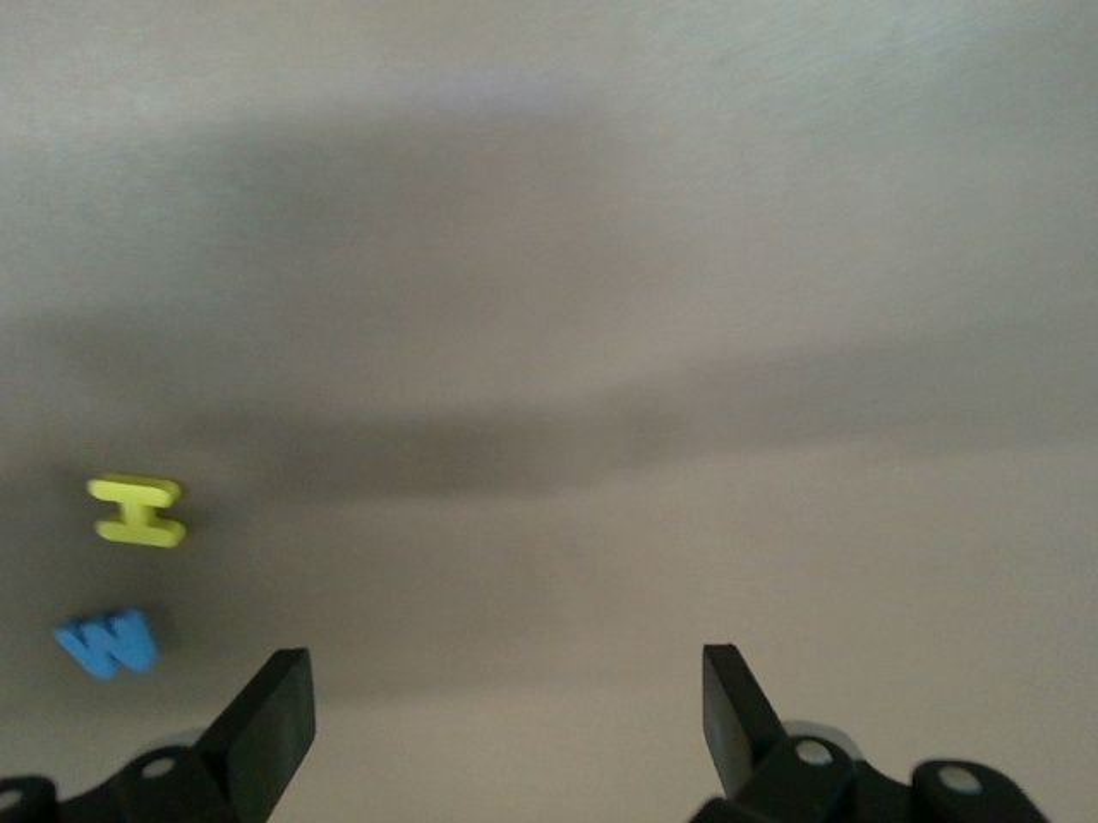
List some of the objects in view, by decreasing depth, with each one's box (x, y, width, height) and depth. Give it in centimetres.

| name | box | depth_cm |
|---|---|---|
| blue letter W | [53, 609, 105, 70] | 30.3 |
| yellow letter H | [87, 473, 98, 76] | 26.9 |

